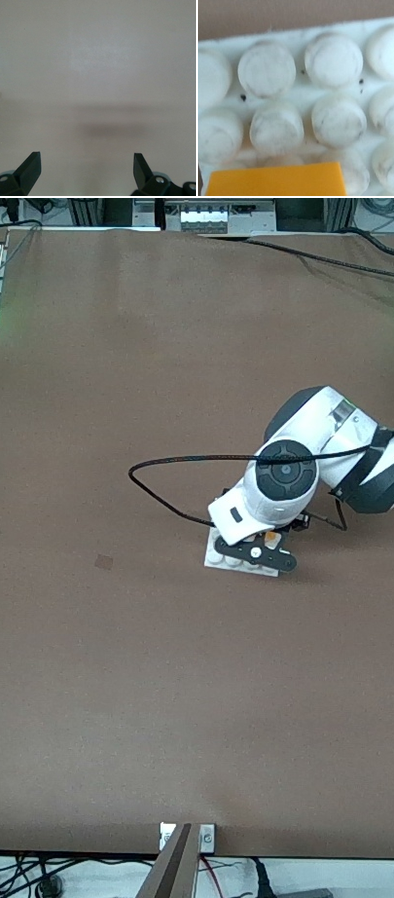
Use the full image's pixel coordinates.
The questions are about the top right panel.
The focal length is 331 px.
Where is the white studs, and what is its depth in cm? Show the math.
Position in the image: (266, 68)
Endpoints: (237, 70), (296, 70)
Apparent size = 296 - 237 = 59 px
True size ≈ 2.6 cm
Distance = focal length * true size / apparent size = 331 * 2.6 / 59 = 14.6 cm
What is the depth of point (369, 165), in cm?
17.3
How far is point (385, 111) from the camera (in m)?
0.154
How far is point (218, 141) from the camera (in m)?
0.154
